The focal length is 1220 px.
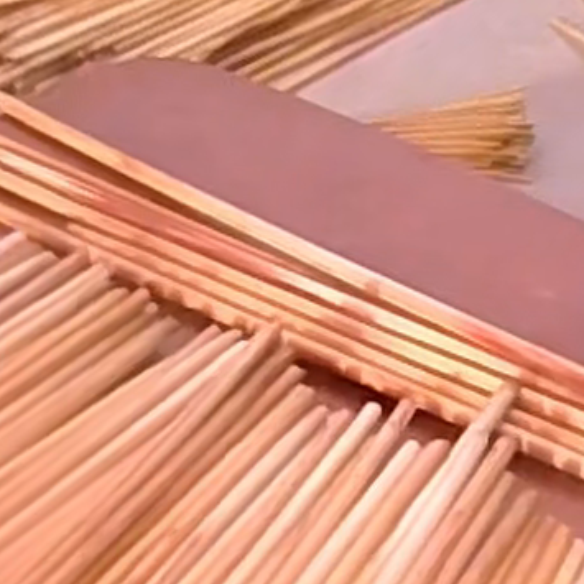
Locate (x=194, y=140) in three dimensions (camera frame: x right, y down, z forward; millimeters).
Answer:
(-58, -91, 750)

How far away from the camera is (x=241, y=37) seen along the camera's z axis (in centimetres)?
150.1

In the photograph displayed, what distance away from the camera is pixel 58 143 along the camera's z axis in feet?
2.314

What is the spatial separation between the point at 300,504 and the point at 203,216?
208mm

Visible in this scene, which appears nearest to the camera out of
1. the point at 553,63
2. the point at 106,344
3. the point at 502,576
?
the point at 502,576

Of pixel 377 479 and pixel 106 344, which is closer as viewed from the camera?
pixel 377 479

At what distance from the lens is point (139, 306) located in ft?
1.968

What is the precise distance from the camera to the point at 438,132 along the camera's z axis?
1373mm

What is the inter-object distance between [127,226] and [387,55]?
0.936 m

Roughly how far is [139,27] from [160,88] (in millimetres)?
766

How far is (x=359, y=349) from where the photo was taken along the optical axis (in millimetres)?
581

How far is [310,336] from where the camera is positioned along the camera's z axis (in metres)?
0.588

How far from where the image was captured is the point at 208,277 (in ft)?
2.060

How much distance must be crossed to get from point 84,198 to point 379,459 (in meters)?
0.249

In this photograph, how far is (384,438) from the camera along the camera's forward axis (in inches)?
20.59

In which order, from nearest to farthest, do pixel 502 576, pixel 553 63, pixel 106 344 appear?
pixel 502 576 → pixel 106 344 → pixel 553 63

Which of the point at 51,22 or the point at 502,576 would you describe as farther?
the point at 51,22

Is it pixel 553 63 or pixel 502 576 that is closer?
pixel 502 576

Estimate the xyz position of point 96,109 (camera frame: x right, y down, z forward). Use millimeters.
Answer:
(-119, -110, 756)

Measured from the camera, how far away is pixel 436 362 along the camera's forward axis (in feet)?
1.870

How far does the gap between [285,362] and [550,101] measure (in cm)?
100.3

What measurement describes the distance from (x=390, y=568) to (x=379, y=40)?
115.9cm

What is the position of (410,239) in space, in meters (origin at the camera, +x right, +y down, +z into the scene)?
(0.066, -0.029, 0.685)
